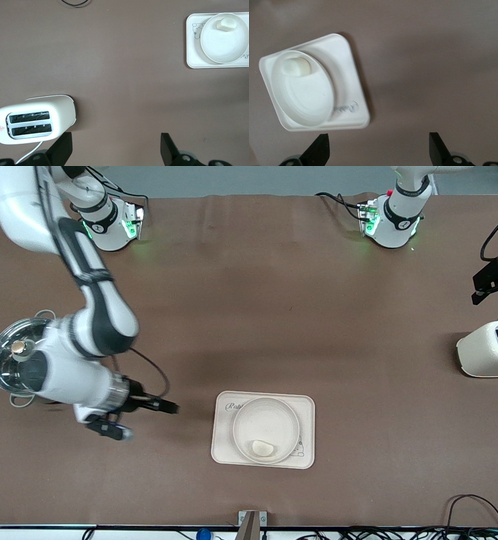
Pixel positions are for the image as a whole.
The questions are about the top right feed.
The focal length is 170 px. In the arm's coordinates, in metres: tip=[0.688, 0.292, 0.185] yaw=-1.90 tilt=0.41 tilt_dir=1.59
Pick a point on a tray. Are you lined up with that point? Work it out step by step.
Tray: pixel (347, 69)
Spot straight below the gripper: (419, 83)
Error right in the image ≈ -0.157 m
Error up in the image ≈ 0.017 m
Image right, in the arm's axes = (cos(yaw), sin(yaw)) = (cos(-1.90), sin(-1.90)) = (-0.323, -0.946)
Image up, in the arm's axes = (-sin(yaw), cos(yaw)) = (0.946, -0.323)
Move = error right * image right + error up * image up = -0.157 * (-0.323, -0.946) + 0.017 * (0.946, -0.323) = (0.067, 0.143) m
Goal = tip + move = (0.688, 0.292) + (0.067, 0.143) = (0.755, 0.435) m
Length of the move = sqrt(0.067^2 + 0.143^2) = 0.158 m
Lined up (within 0.02 m)? 0.158 >= 0.02, so no
